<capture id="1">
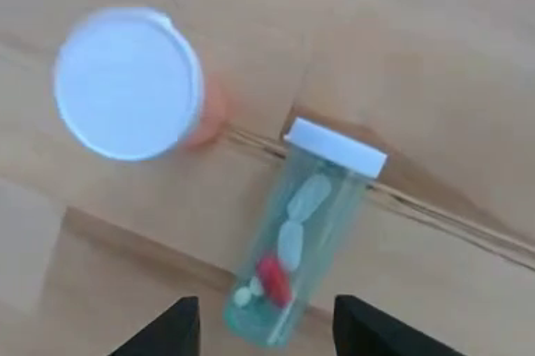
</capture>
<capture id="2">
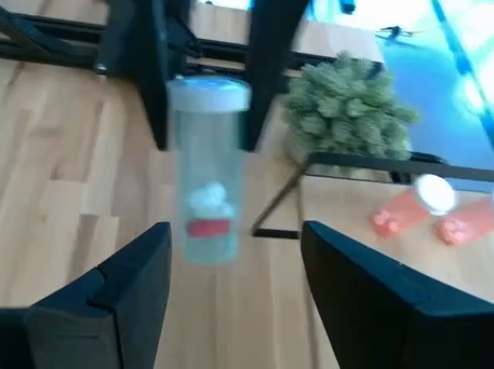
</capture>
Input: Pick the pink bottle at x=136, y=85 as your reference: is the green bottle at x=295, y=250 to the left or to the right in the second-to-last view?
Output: Right.
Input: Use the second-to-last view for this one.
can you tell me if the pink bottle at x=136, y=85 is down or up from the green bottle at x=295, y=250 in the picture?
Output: Up.
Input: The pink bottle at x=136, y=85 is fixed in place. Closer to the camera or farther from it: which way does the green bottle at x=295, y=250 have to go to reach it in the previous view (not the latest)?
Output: Closer.
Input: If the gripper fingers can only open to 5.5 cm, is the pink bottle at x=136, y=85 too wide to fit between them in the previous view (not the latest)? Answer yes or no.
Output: No.
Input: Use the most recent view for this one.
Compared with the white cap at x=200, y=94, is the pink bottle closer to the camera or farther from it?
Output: Farther.
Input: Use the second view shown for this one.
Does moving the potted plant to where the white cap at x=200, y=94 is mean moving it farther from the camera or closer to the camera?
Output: Closer.
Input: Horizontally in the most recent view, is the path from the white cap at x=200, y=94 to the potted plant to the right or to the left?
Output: Right.
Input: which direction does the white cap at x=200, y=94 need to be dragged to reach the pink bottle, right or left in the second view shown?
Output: Right.
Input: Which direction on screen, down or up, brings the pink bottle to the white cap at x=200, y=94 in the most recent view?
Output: Up.
